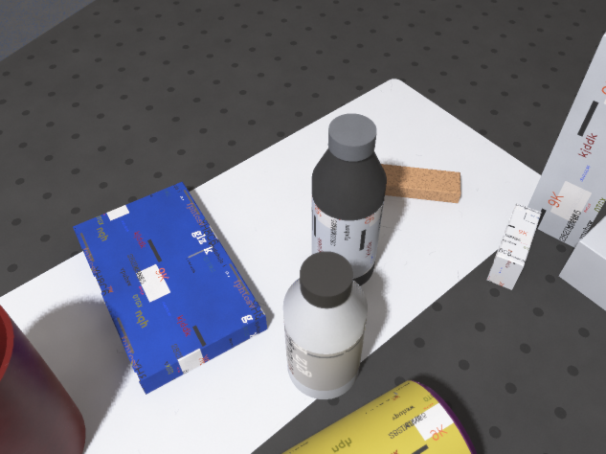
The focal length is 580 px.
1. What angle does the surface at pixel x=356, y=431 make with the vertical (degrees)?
57
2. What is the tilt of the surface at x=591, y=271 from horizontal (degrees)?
90
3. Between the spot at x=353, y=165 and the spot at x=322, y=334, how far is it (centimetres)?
10.5
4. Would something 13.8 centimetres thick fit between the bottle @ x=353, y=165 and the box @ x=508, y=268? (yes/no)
No
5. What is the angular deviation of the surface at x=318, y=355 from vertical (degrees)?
0
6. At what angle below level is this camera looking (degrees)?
52
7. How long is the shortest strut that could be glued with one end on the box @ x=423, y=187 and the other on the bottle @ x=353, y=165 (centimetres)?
5.2
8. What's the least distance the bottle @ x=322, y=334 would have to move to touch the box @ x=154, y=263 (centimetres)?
2.3
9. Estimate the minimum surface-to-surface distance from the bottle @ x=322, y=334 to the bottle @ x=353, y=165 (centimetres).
3.7
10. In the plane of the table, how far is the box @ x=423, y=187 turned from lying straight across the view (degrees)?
9
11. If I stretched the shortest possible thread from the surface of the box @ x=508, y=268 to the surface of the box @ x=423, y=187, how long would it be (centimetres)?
4.6
